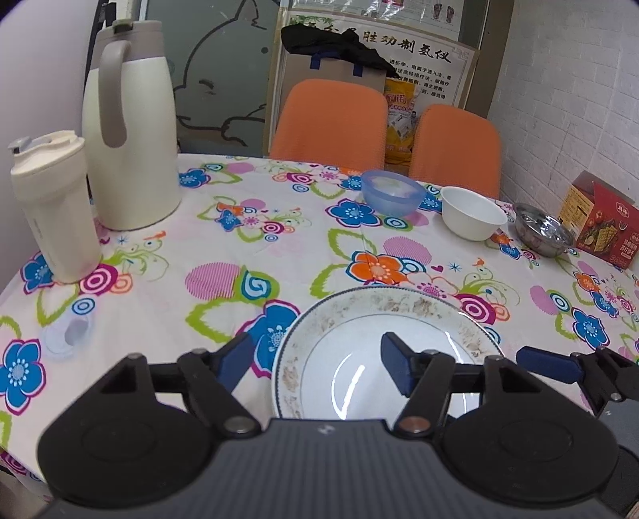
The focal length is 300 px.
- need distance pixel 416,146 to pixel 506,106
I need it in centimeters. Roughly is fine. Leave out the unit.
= 64
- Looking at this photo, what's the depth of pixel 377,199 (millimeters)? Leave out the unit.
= 397
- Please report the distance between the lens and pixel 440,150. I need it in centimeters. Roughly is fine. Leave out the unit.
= 93
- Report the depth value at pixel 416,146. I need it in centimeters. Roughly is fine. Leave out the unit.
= 93
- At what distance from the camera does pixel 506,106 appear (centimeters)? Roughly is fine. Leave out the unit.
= 106
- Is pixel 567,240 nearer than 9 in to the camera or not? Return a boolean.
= False
